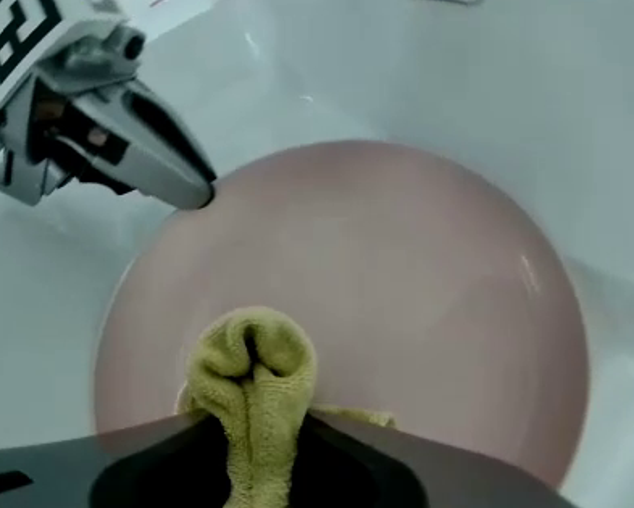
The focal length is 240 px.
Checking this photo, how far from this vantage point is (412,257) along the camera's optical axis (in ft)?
0.477

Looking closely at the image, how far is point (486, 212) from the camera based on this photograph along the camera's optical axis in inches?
5.10

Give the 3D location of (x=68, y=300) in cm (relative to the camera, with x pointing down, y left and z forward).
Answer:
(3.8, 24.5, 16.3)

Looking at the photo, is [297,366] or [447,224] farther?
[447,224]

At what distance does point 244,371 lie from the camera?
3.02 inches

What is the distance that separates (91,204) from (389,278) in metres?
0.311

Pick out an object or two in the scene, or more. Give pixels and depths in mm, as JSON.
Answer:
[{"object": "pink plate", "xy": [423, 287], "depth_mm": 135}, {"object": "yellow cloth", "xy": [254, 353], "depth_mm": 81}]

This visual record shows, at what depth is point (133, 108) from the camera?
0.123 m

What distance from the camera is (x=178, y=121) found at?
0.162 m

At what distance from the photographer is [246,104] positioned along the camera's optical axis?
0.908 feet

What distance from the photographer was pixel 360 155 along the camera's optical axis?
0.549ft

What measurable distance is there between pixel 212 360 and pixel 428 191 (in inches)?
6.02

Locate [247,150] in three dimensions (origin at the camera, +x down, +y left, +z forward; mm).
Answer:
(-112, 70, 249)

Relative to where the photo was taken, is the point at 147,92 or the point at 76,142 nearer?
the point at 76,142

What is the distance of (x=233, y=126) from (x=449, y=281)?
27.0 cm

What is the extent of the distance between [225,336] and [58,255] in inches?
10.44

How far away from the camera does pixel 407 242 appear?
0.491 feet
